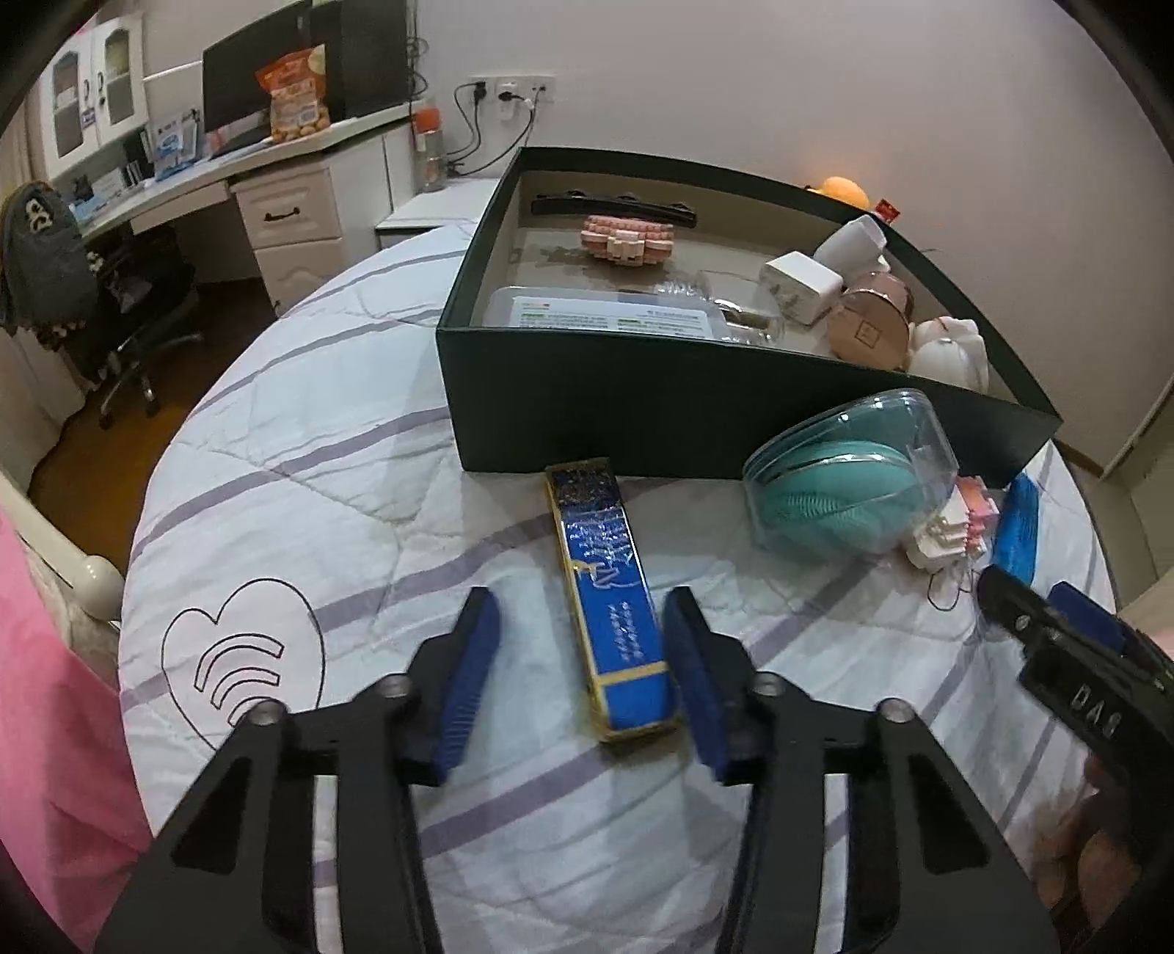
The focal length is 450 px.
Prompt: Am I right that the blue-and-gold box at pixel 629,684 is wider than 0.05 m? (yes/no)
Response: no

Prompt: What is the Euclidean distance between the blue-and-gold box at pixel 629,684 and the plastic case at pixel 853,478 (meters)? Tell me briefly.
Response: Close to 0.079 m.

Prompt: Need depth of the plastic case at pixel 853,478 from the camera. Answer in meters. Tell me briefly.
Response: About 0.105 m.

